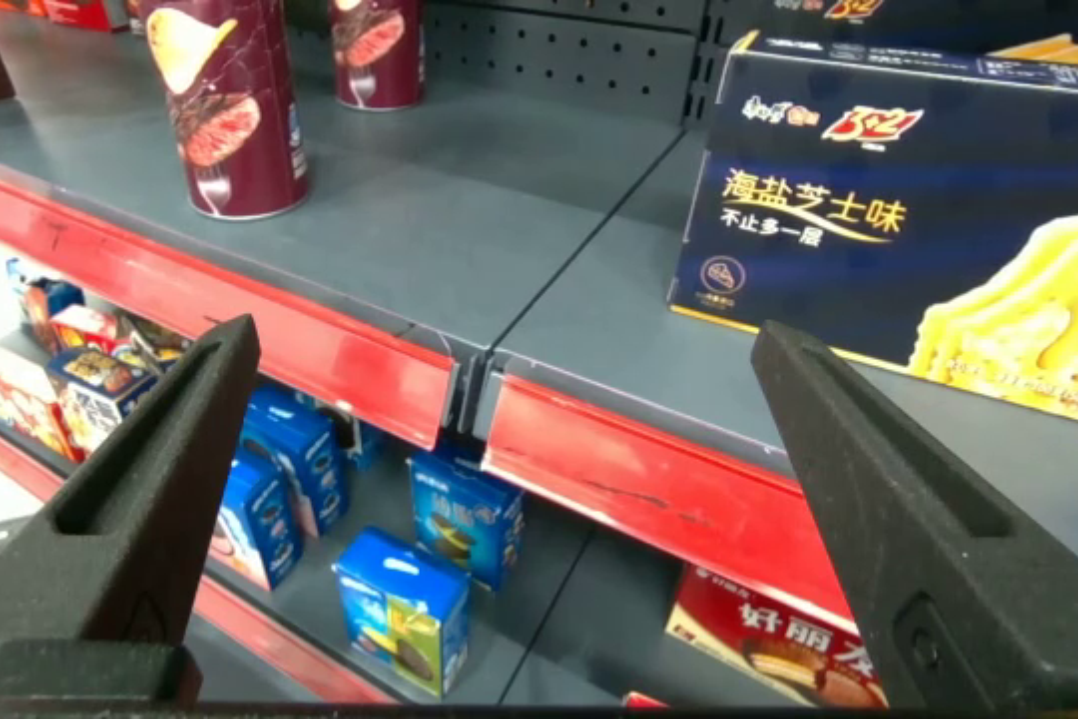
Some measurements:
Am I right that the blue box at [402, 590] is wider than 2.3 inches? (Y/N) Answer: Y
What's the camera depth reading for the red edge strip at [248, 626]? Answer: approx. 25.5 inches
